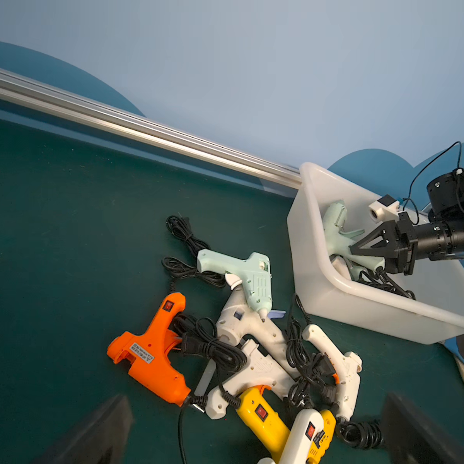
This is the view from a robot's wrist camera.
Measured along the approach axis, the fingertips are short of the large pale mint glue gun at [339, 239] by 389 millimetres.
The small mint gun at [249, 273] appears at a camera distance of 360 millimetres.
Horizontally, the large pale mint glue gun at [339, 239] is offset from the gripper to the right.
Straight-line range from the fingertips to the storage box at [334, 303]: 343 millimetres.
The lateral shift required before the jaws line up with the orange gun at [146, 348] is 124 millimetres to the left.
